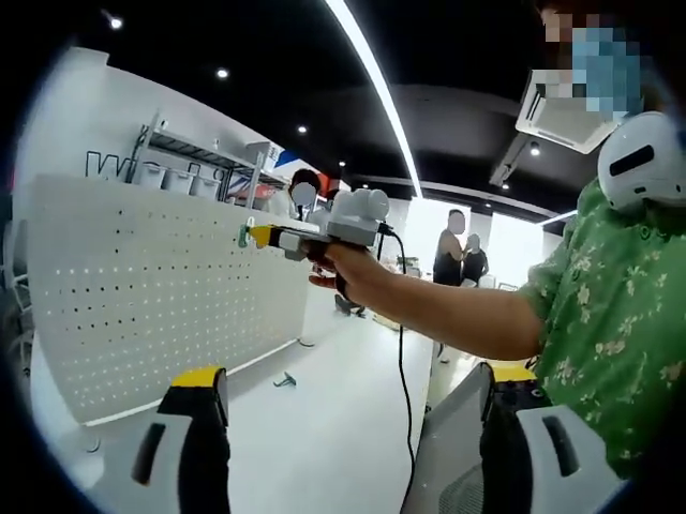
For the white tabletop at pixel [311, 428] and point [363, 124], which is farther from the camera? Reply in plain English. Point [363, 124], it's more distant.
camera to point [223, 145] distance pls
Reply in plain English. About 2.46 meters from the camera.
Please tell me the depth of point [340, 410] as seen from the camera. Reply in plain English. The depth is 0.40 meters.
